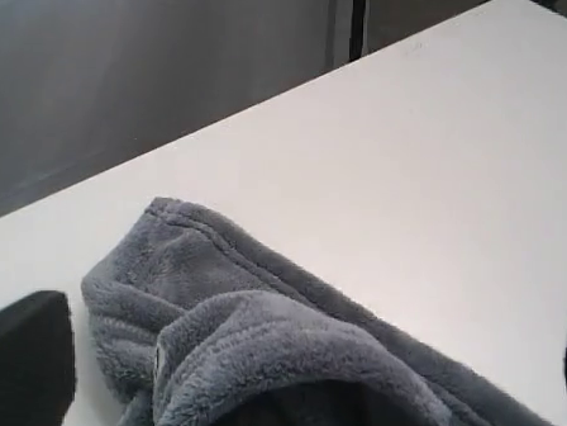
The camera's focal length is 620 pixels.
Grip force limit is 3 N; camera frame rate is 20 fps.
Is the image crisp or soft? The image looks somewhat soft and low in resolution.
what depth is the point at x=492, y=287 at 34.7cm
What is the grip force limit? The grip force limit is 3 N.
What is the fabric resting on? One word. Table
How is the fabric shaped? It is crumpled, with a raised, rounded fold at the front.
